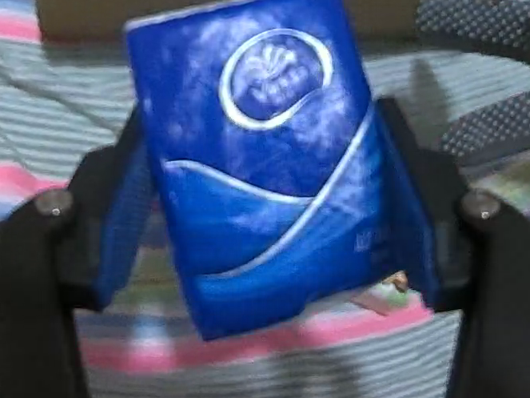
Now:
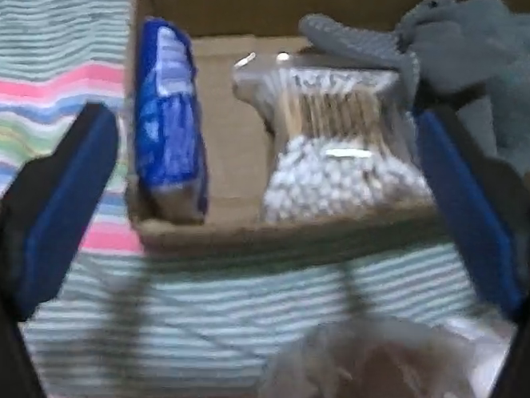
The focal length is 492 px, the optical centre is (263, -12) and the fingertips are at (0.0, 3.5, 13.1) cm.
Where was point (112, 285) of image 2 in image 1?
[10, 61]
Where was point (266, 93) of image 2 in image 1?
out of view
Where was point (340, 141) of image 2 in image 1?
out of view
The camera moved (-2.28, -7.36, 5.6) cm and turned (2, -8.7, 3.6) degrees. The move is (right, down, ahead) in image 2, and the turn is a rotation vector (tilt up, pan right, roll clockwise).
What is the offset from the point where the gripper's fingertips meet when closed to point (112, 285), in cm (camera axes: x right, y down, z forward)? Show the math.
Same point in image 1: (10, 61)
Lens distortion: too large to triangulate
Depth by eye ~ 17.0 cm
Right of the camera ~ -6.3 cm
Down from the camera ~ 12.3 cm
From the fingertips = (right, down, depth) - fingertips = (-6.3, 12.3, 17.0) - (0.0, 3.5, 13.1) = (-6.3, 8.8, 3.9) cm
Would the fingertips close on that exact spot? no
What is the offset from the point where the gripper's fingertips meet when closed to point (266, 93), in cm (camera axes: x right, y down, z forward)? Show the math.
Same point in image 1: out of view, so can't triangulate
Depth by eye ~ 22.3 cm
Right of the camera = (x - centre x) * depth / focal length = (266 - 263) * 22.3 / 492 = 0.1 cm
Down from the camera = (y - centre y) * depth / focal length = (93 - (-12)) * 22.3 / 492 = 4.8 cm
From the fingertips = (right, down, depth) - fingertips = (0.1, 4.8, 22.3) - (0.0, 3.5, 13.1) = (0.1, 1.3, 9.2) cm
Would the fingertips close on that exact spot? no
